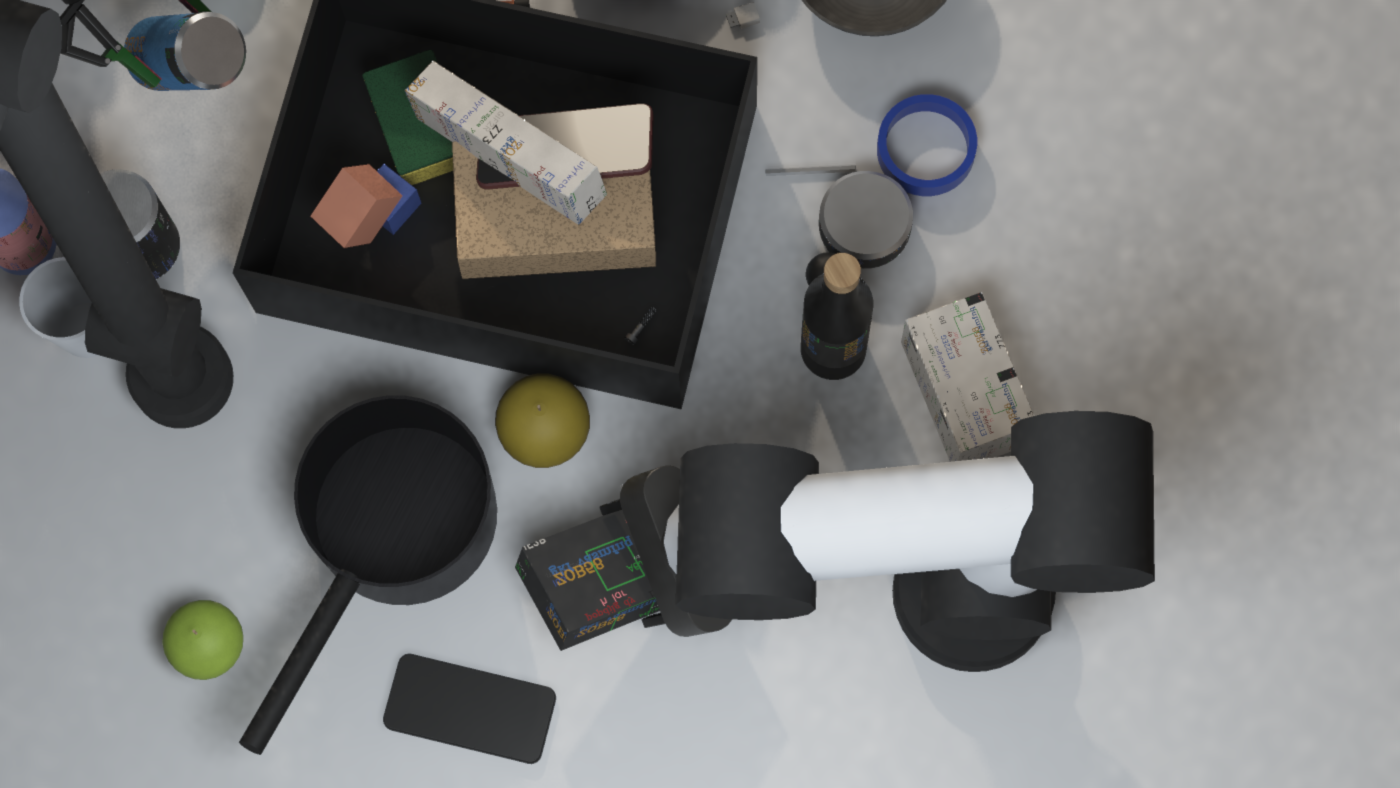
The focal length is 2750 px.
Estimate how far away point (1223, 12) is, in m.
2.578
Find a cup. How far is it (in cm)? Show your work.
Location: (56, 306)
Edge pixels: (33, 270), (85, 357)
Size in the image = sqrt((85 - 33)^2 + (357 - 270)^2) = 101 px
Real size: about 9.2 cm
Depth = focal length * real size / size in the image = 2750 * 9.2 / 101 = 250.5 cm
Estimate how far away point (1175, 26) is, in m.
2.575
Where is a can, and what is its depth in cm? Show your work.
Location: (188, 50)
Edge pixels: (184, 14), (186, 89)
Size in the image = sqrt((186 - 184)^2 + (89 - 14)^2) = 75 px
Real size: about 6.4 cm
Depth = focal length * real size / size in the image = 2750 * 6.4 / 75 = 234.7 cm
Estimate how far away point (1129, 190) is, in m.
2.533
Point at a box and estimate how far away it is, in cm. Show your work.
Location: (966, 378)
Edge pixels: (924, 399), (1012, 363)
Size in the image = sqrt((1012 - 924)^2 + (399 - 363)^2) = 95 px
Real size: about 8.4 cm
Depth = focal length * real size / size in the image = 2750 * 8.4 / 95 = 243.2 cm
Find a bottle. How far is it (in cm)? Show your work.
Location: (836, 319)
Edge pixels: (803, 312), (870, 320)
Size in the image = sqrt((870 - 803)^2 + (320 - 312)^2) = 67 px
Real size: about 5.7 cm
Depth = focal length * real size / size in the image = 2750 * 5.7 / 67 = 234.0 cm
